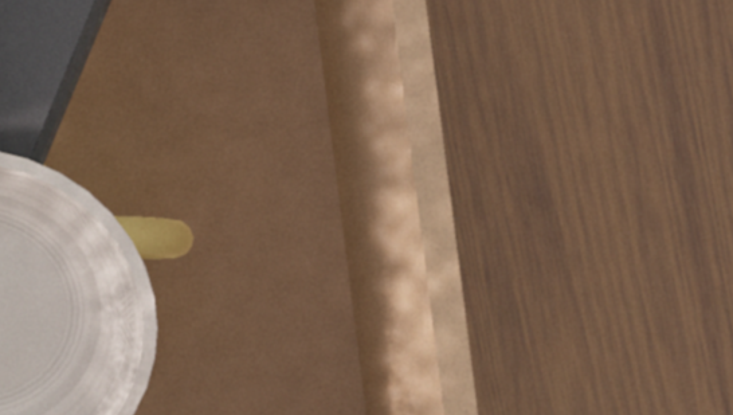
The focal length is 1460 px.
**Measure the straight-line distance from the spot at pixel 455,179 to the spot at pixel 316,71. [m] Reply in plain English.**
In the real scene, the spot at pixel 455,179 and the spot at pixel 316,71 are separated by 0.055 meters, point to point.

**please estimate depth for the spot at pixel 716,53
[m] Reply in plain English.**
From the viewpoint of this photo, the spot at pixel 716,53 is 0.470 meters away.

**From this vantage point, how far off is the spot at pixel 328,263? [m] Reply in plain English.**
The range from the camera to the spot at pixel 328,263 is 0.450 meters.

